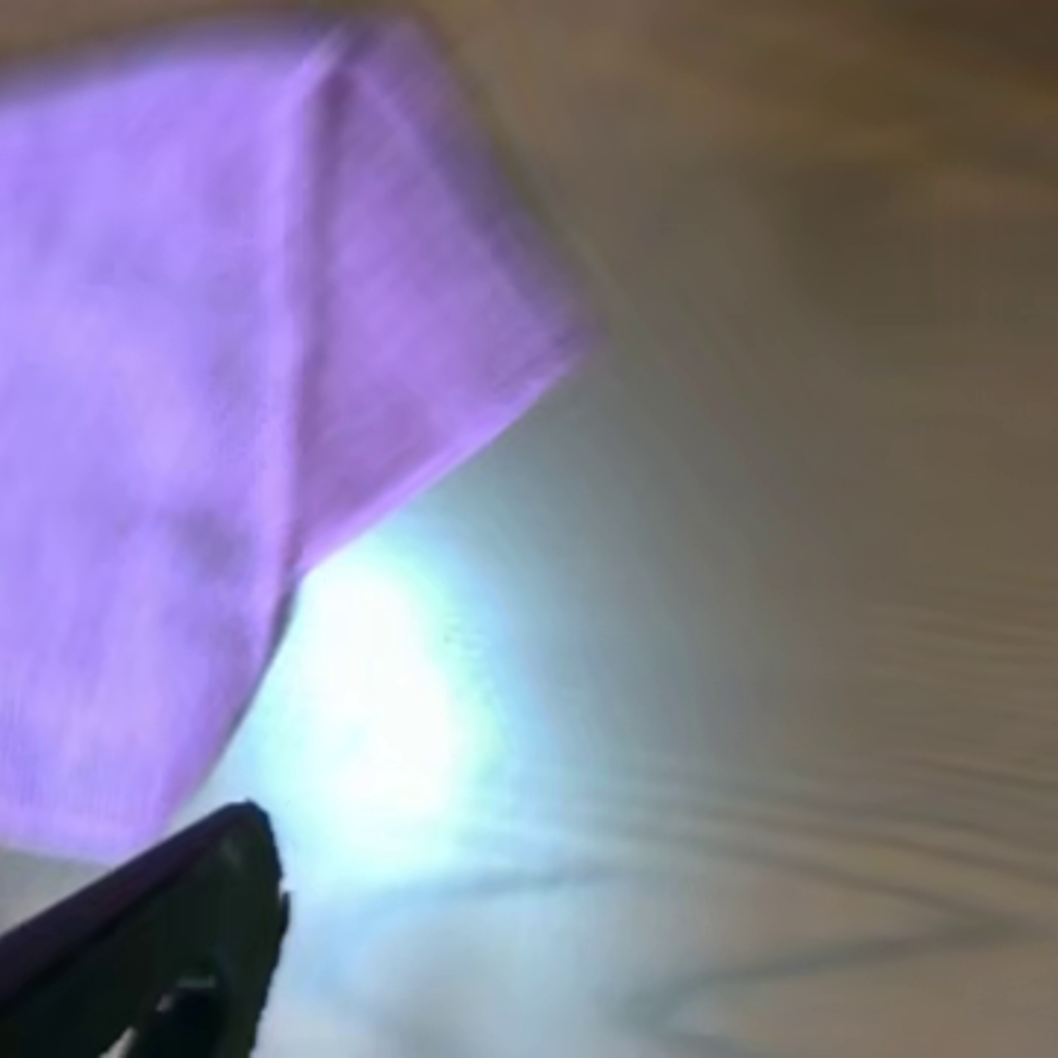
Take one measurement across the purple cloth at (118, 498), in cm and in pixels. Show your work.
Real size ≈ 16.9 cm
Edges: (19, 75), (187, 793)
Size in the image = sqrt((187 - 19)^2 + (793 - 75)^2) = 737 px
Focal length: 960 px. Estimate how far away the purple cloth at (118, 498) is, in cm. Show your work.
Depth = focal length * real size / size in the image = 960 * 16.9 / 737 = 22.0 cm
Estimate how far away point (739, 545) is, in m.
0.224
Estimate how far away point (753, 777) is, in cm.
24.2
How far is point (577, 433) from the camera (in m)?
0.217
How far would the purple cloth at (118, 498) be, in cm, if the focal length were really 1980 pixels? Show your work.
Depth = focal length * real size / size in the image = 1980 * 16.9 / 737 = 45.4 cm
